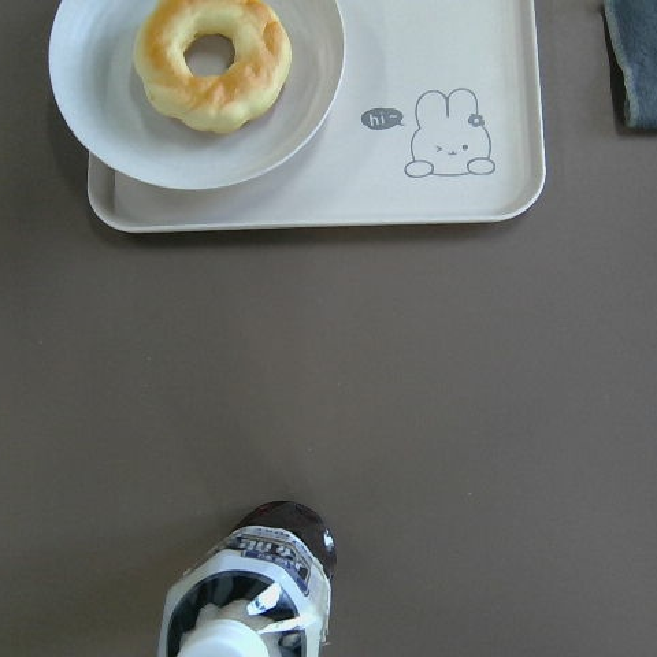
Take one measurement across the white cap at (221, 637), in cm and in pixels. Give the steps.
Real span ≈ 2.3 cm
Edge pixels: (186, 637), (260, 637)
Span in pixels = 260 - 186 = 74 px
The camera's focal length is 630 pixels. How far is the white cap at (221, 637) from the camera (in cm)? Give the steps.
Distance from the camera = focal length × real span / span in pixels = 630 × 2.3 / 74 = 19.6 cm
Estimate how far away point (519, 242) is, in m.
0.418
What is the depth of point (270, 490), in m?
0.407
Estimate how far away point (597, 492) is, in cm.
39.0
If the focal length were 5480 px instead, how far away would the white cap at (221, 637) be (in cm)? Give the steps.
Distance from the camera = focal length × real span / span in pixels = 5480 × 2.3 / 74 = 170.3 cm
